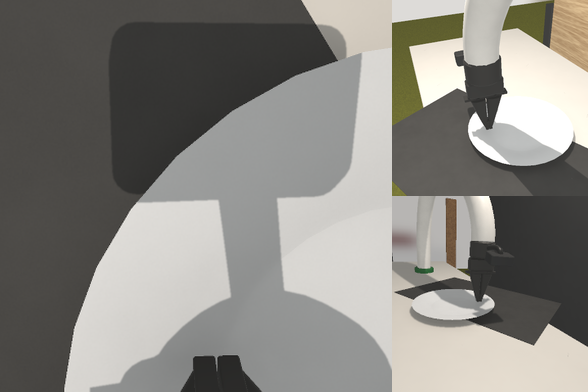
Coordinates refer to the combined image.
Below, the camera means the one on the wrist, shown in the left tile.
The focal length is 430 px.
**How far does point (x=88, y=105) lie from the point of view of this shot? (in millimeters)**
133 mm

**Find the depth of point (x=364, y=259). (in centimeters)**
14.2 cm

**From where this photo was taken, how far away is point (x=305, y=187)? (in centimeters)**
13.1 cm

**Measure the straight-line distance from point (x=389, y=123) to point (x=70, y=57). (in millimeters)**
96 mm

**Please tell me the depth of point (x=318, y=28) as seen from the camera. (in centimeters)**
13.5 cm

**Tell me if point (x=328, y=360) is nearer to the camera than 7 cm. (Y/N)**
N

